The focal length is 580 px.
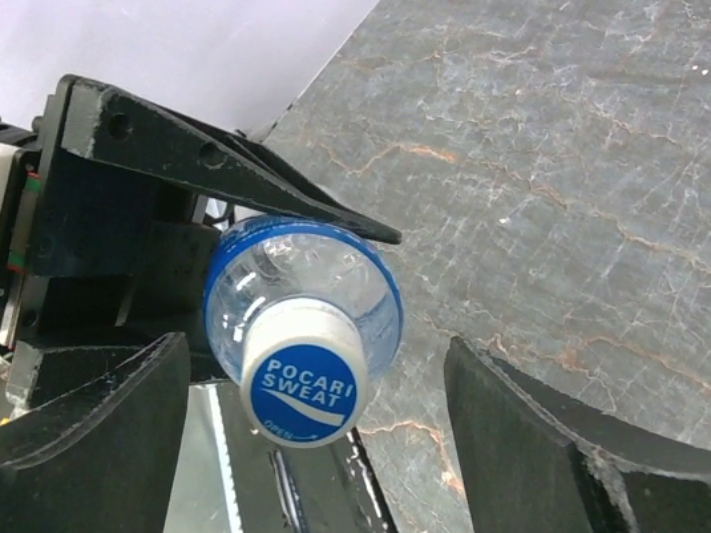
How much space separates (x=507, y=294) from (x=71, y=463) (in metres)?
0.300

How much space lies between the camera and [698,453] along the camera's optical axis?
0.076m

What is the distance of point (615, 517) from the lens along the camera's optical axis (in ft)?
0.208

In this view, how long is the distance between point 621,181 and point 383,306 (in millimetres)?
217

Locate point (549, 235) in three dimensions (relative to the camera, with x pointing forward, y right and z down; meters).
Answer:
(0.344, 0.113, -0.018)

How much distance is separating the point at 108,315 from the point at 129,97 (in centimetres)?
8.5

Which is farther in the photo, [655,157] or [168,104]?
[168,104]

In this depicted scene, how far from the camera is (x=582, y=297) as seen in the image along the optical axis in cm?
31.2

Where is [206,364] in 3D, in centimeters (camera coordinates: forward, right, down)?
(20.3, -5.4, 3.5)

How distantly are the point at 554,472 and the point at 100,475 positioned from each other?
0.067 meters

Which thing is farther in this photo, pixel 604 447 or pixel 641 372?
pixel 641 372

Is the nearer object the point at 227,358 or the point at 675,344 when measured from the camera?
the point at 227,358

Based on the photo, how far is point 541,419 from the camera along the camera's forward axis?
0.295ft

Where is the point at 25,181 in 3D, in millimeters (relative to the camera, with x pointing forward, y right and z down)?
(166, -98, -25)

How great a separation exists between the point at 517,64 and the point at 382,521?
329 millimetres

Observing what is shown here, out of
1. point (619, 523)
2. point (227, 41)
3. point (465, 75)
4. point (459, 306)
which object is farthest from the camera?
point (227, 41)

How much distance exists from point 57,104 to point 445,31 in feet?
1.395

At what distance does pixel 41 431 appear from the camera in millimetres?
81

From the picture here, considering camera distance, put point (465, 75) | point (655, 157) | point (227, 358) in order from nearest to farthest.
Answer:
point (227, 358)
point (655, 157)
point (465, 75)

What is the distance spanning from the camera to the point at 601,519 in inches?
2.63

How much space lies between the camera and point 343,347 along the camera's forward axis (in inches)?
5.07

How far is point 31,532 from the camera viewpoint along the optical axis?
6.5 cm

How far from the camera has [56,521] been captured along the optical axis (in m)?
0.071
